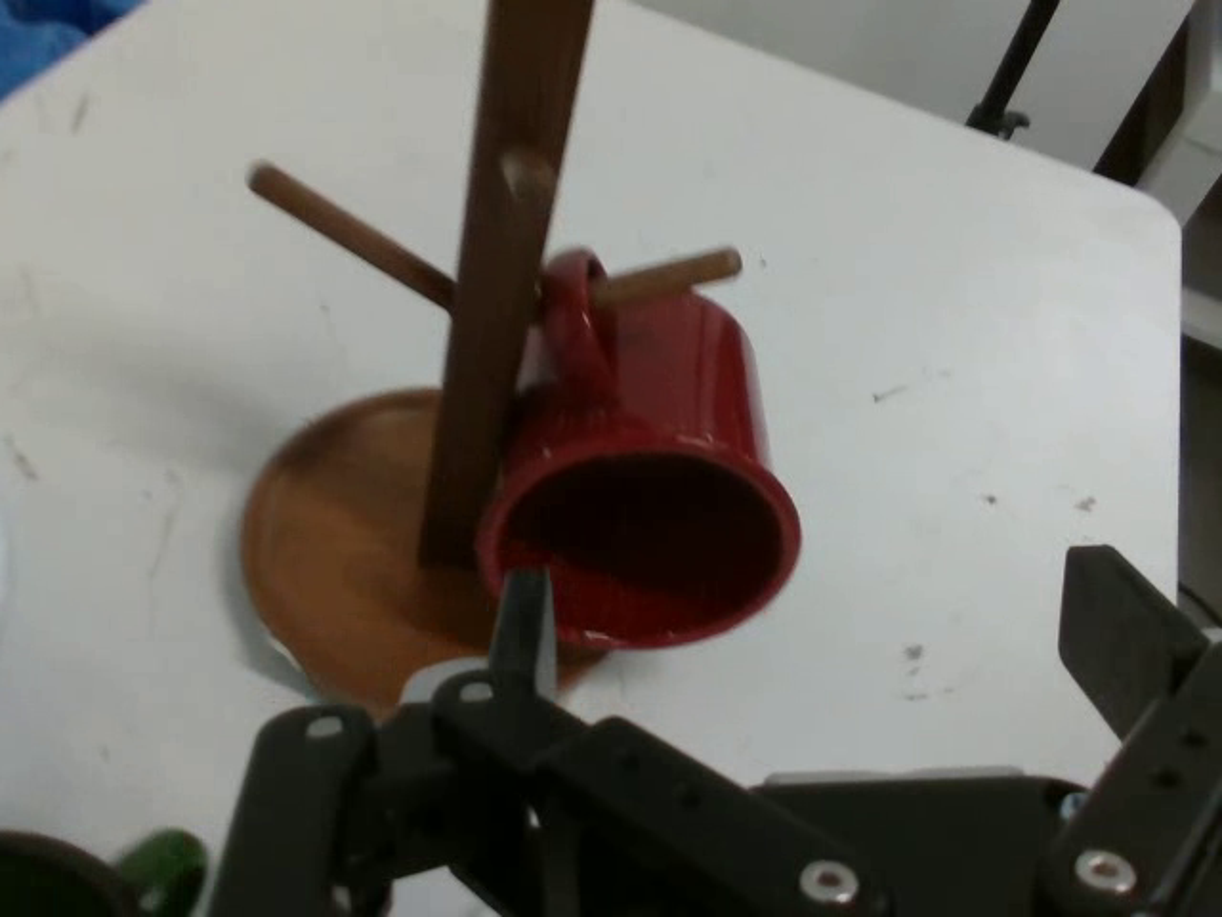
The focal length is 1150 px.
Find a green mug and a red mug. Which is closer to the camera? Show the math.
Green mug: pixel (48, 877), depth ~ 28.2 cm
Red mug: pixel (642, 491), depth ~ 41.7 cm
Comparison: 28.2 < 41.7
Answer: green mug
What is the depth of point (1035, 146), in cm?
113.0
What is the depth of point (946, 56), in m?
1.078
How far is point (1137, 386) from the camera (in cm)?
60.2
